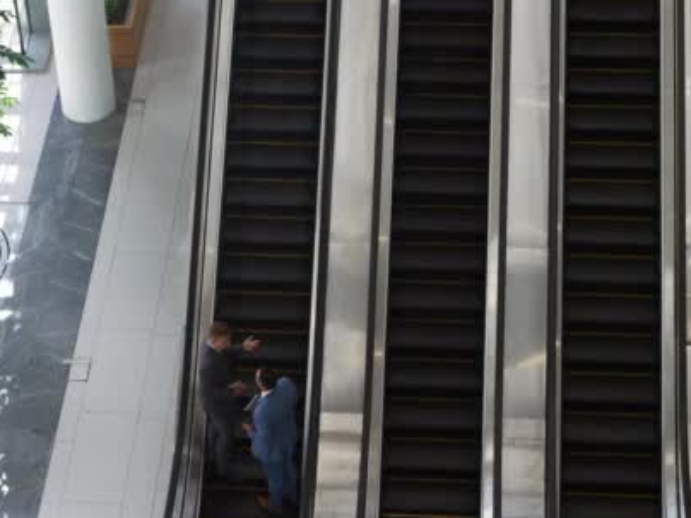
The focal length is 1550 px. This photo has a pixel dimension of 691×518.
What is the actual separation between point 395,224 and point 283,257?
39.5 inches

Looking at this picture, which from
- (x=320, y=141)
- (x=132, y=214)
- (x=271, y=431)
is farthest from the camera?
(x=132, y=214)

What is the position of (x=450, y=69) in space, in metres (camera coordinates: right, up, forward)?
(0.93, 1.69, 13.84)

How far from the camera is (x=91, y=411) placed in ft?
45.0

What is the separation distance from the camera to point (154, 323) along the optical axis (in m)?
14.5

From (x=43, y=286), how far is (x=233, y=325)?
2.83m

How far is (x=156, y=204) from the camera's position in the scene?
51.8ft

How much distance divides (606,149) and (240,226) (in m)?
3.20

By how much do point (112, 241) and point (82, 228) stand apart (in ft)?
1.30

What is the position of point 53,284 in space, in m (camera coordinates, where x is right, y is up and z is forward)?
(-2.83, -0.25, 15.00)

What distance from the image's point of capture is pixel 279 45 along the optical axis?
46.7 feet

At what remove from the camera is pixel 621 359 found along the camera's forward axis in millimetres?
12498

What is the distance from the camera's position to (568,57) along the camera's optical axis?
13758mm

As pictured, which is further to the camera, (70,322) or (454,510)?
(70,322)

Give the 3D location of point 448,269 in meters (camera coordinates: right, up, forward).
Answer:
(0.86, -0.08, 12.89)

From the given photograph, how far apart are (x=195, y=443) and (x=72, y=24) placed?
18.2 ft

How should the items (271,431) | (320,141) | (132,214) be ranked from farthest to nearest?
(132,214) → (320,141) → (271,431)

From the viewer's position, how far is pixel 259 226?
13.4m

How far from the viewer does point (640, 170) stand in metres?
13.2

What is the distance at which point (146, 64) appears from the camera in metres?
17.7

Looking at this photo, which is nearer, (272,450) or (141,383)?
(272,450)

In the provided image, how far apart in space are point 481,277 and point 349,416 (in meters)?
1.84
